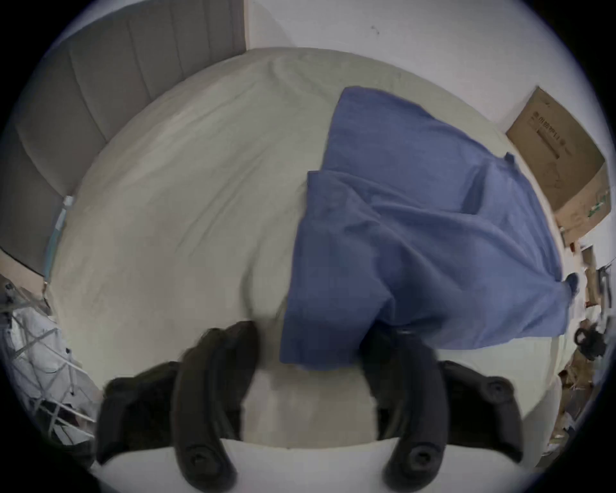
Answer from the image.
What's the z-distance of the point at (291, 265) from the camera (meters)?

About 0.112 m.

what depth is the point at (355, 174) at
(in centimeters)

14.6 cm, roughly.

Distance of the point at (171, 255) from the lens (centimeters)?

I'd estimate 10.9 cm.

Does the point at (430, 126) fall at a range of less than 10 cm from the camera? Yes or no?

no

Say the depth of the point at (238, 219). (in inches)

Close to 4.8 in.

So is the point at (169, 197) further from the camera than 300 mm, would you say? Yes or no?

no

